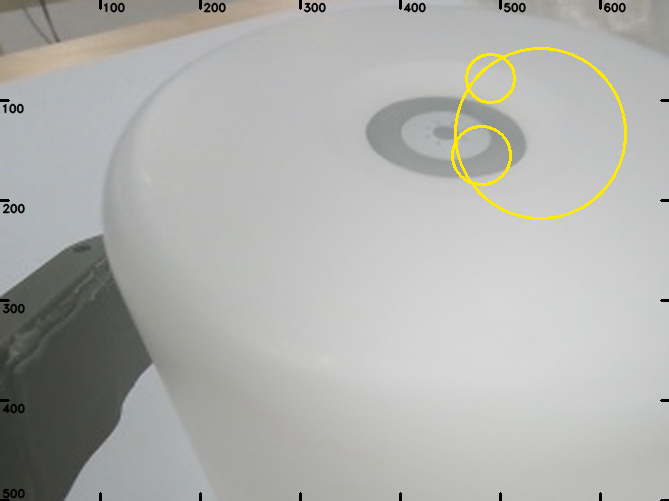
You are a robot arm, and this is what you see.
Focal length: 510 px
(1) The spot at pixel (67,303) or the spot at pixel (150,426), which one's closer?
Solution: the spot at pixel (67,303)
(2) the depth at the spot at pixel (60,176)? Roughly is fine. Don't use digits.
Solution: twenty-five centimetres
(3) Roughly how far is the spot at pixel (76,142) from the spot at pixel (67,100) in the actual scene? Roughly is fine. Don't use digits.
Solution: five centimetres
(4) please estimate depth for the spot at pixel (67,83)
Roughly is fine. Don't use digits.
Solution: thirty-two centimetres
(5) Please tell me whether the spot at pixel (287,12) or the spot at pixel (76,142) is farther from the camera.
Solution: the spot at pixel (287,12)
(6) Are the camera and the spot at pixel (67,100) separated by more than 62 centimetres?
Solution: no
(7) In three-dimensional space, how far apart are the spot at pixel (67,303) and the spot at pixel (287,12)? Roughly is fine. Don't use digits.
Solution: thirty-nine centimetres
